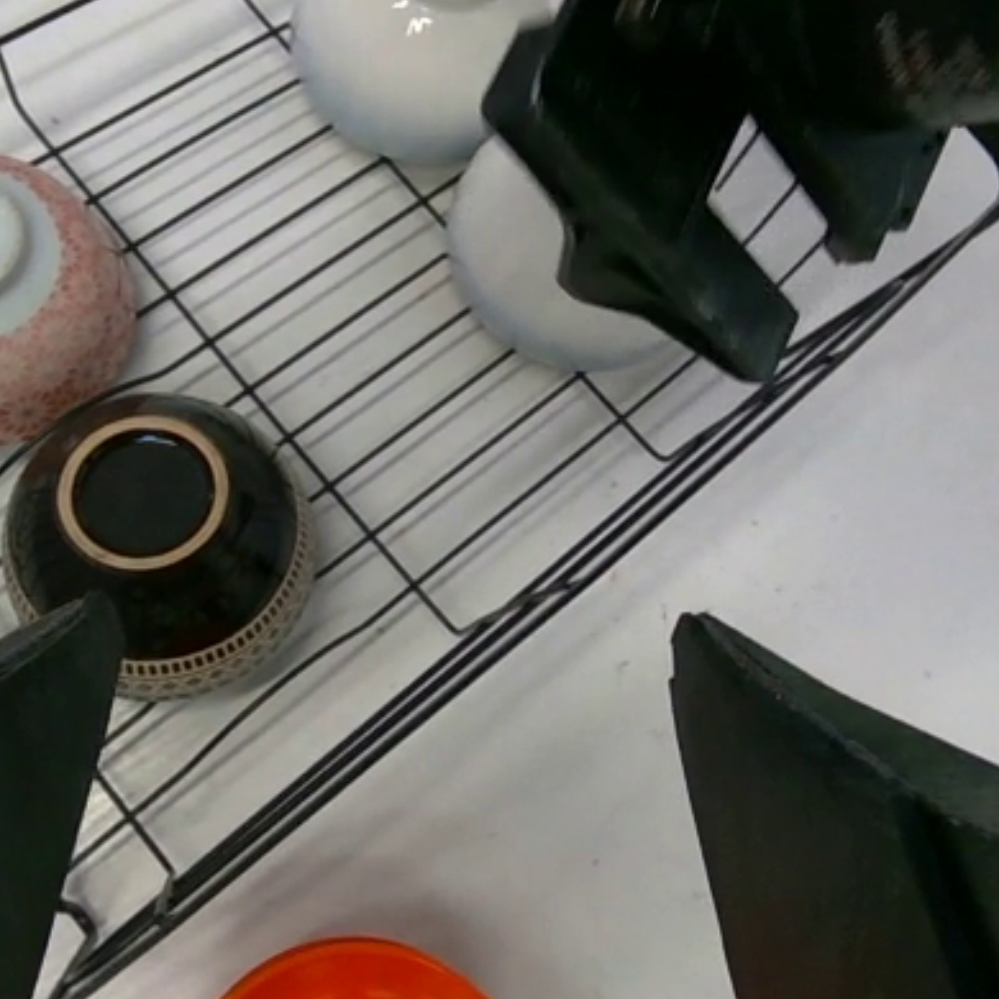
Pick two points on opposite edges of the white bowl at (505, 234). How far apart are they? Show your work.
Actual span ≈ 9.8 cm
Opposite edges: (457, 191), (606, 367)
Apparent span = √((606 - 457)² + (367 - 191)²) = 231 px
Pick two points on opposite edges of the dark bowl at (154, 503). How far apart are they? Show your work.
Actual span ≈ 10.6 cm
Opposite edges: (37, 448), (288, 635)
Apparent span = √((288 - 37)² + (635 - 448)²) = 313 px
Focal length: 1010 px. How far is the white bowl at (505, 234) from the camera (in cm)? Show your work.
Depth = focal length × actual span / apparent span = 1010 × 9.8 / 231 = 42.8 cm
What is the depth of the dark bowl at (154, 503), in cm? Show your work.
Depth = focal length × actual span / apparent span = 1010 × 10.6 / 313 = 34.2 cm
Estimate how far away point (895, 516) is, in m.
0.47
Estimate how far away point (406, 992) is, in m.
0.33
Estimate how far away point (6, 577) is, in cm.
34.1
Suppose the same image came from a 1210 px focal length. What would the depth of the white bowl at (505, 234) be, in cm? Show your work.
Depth = focal length × actual span / apparent span = 1210 × 9.8 / 231 = 51.3 cm
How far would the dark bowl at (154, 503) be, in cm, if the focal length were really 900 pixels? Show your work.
Depth = focal length × actual span / apparent span = 900 × 10.6 / 313 = 30.5 cm
